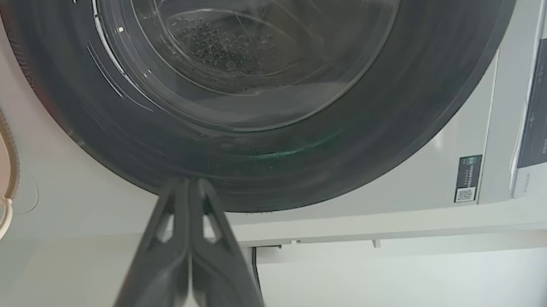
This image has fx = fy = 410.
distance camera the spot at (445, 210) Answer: roughly 50.8 cm
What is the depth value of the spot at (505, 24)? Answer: roughly 36.9 cm
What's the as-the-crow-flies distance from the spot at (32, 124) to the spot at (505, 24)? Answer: roughly 47.4 cm
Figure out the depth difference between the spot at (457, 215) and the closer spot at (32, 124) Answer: roughly 8.1 cm
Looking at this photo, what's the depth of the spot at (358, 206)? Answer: roughly 50.3 cm
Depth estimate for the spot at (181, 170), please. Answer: roughly 43.1 cm
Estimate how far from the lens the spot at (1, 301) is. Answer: roughly 57.3 cm
